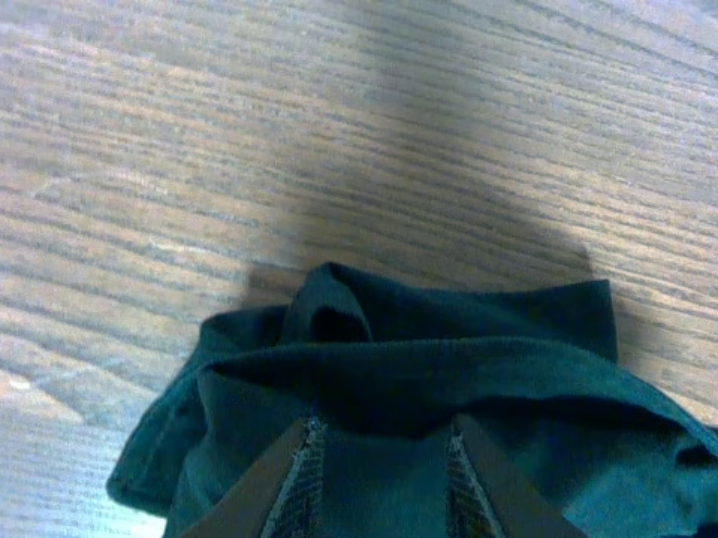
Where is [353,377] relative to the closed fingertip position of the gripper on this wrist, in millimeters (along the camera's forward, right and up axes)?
(46, -4, 2)

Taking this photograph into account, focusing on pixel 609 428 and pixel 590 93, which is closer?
pixel 609 428

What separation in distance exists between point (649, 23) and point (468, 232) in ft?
0.431

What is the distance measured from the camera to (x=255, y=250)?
18.9 centimetres

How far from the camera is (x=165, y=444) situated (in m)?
0.163

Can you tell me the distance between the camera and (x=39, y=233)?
0.603 ft

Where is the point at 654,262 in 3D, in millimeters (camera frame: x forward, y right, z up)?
(201, 125, 3)

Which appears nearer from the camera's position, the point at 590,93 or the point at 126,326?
the point at 126,326

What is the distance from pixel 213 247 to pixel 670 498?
0.553 ft

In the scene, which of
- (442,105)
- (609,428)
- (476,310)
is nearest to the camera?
(609,428)

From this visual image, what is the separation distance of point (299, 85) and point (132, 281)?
0.331 feet

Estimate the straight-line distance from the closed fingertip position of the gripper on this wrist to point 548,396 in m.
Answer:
0.067

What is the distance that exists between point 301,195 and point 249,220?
23 mm

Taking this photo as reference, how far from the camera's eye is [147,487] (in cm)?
16.6

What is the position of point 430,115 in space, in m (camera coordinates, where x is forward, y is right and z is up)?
(0.201, 0.029, 0.064)

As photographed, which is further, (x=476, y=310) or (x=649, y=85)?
(x=649, y=85)

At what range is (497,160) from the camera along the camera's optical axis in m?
0.201

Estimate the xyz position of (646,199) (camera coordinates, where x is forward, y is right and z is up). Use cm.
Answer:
(20.4, 12.4, 3.0)

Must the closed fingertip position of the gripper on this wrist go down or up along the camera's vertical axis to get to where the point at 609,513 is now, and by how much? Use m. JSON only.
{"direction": "down", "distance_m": 0.032}

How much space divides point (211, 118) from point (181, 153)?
0.018 meters

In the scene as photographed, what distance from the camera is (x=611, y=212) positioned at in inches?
7.95

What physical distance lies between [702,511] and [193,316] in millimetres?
173

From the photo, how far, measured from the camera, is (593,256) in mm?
199

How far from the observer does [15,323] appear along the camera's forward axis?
17.9 centimetres

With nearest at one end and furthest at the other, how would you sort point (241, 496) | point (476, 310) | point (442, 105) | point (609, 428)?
1. point (241, 496)
2. point (609, 428)
3. point (476, 310)
4. point (442, 105)

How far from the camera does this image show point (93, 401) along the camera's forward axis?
0.178m

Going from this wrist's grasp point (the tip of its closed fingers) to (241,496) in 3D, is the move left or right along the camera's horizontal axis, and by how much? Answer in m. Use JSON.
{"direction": "left", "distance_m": 0.017}
